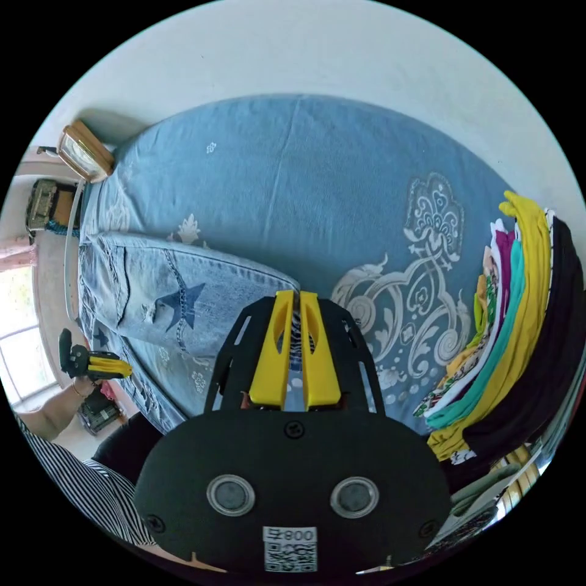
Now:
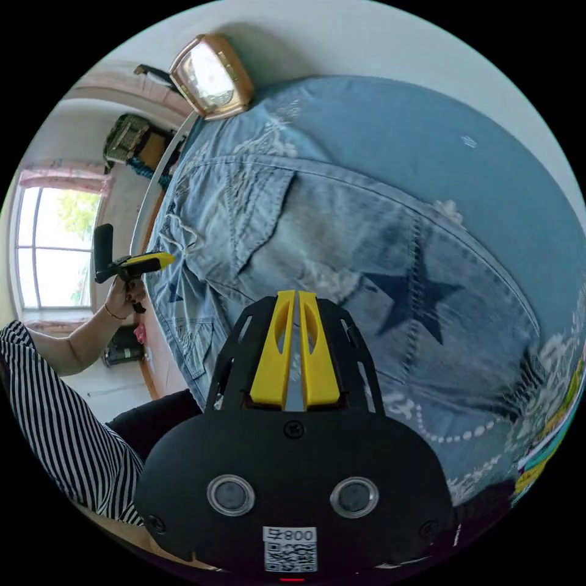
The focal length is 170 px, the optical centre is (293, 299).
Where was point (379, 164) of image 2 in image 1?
[156, 223]
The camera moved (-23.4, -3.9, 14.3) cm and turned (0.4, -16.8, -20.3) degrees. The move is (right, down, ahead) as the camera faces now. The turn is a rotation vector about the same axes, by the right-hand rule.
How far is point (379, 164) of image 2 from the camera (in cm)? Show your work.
In image 1: (156, 223)
Lens distortion: too large to triangulate
Depth ≈ 16.6 cm
